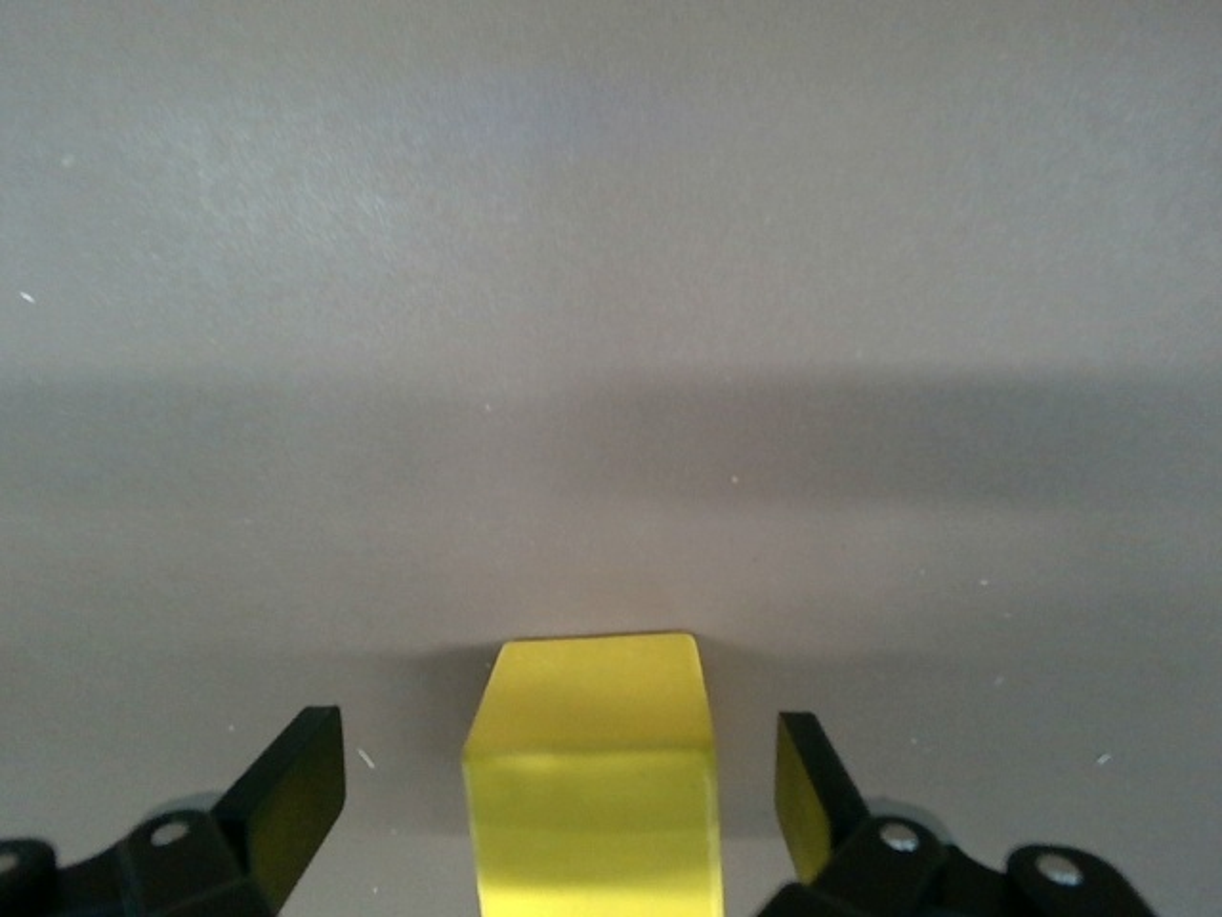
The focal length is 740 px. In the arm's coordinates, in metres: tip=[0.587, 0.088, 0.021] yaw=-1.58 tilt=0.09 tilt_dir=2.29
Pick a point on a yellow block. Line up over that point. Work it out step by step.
Yellow block: at (587, 755)
Spot straight below the gripper: (567, 730)
Error right in the picture ~ 0.006 m
Error up in the picture ~ 0.007 m, after correcting for the viewing angle (in raw pixels, the point is below the landing spot)
Picture right, in the arm's axes = (cos(yaw), sin(yaw)) = (cos(-1.58), sin(-1.58)) = (-0.009, -1.000)
Picture up, in the arm's axes = (-sin(yaw), cos(yaw)) = (1.000, -0.009)
Move = error right * picture right + error up * picture up = 0.006 * (-0.009, -1.000) + 0.007 * (1.000, -0.009) = (0.007, -0.006) m
New position = tip + move = (0.587, 0.088) + (0.007, -0.006) = (0.594, 0.082) m
Distance to move = sqrt(0.007**2 + (-0.006)**2) = 0.009 m
Lined up before moving (within 0.02 m)? 0.009 < 0.02, so yes
